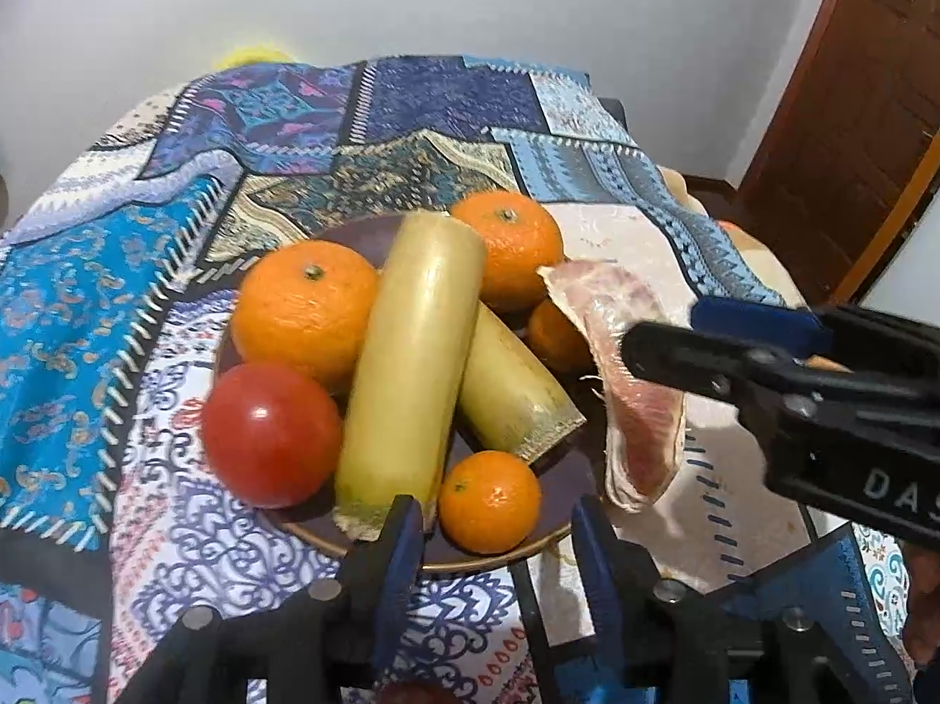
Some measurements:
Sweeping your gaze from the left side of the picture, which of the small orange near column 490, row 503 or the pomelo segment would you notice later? the pomelo segment
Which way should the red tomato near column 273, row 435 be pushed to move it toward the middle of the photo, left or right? right
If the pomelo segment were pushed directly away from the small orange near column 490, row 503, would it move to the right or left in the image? right
